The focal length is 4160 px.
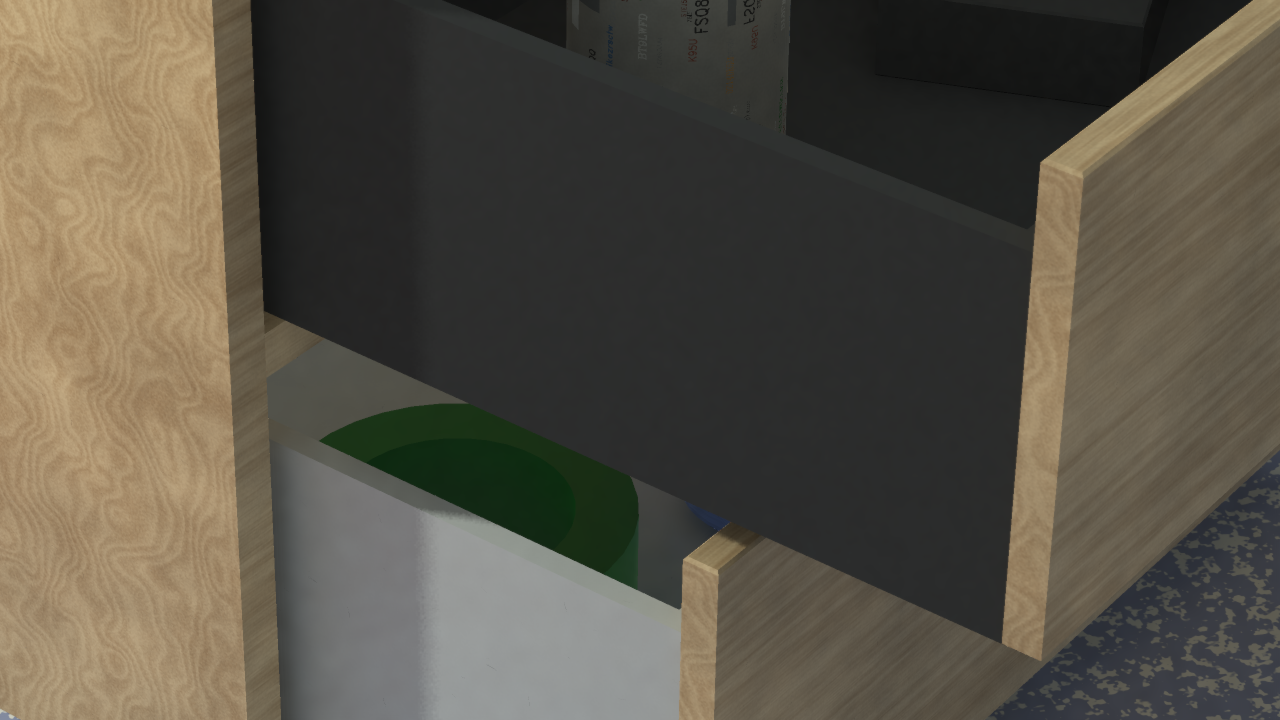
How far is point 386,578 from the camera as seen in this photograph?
4.000ft

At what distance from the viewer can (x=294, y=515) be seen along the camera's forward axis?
4.044 ft

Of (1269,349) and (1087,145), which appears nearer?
(1087,145)

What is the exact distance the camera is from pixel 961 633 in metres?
1.269

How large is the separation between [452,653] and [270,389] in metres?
0.257

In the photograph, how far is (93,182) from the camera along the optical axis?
3.869 ft

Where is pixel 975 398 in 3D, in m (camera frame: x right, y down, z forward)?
(0.084, 0.010, 1.041)

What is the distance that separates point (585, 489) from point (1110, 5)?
0.738ft

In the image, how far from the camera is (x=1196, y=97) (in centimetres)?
102.0

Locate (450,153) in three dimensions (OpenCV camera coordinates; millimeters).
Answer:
(-51, -56, 1119)

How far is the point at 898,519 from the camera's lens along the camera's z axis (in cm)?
107.7

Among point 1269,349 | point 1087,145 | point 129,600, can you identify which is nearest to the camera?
point 1087,145

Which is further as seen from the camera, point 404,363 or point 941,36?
point 941,36

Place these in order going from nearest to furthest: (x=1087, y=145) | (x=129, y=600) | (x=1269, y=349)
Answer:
(x=1087, y=145) < (x=1269, y=349) < (x=129, y=600)

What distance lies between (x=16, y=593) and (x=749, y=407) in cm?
30.8

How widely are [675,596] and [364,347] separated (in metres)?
0.215

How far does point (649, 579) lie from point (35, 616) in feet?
0.667

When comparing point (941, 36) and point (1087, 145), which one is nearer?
point (1087, 145)

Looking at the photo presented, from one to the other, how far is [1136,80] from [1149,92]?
0.273 m

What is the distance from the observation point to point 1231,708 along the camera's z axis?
4.400 feet

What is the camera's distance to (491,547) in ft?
3.882

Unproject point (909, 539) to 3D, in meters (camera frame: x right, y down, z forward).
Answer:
(0.070, 0.047, 1.078)

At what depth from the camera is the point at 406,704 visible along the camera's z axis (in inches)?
48.84
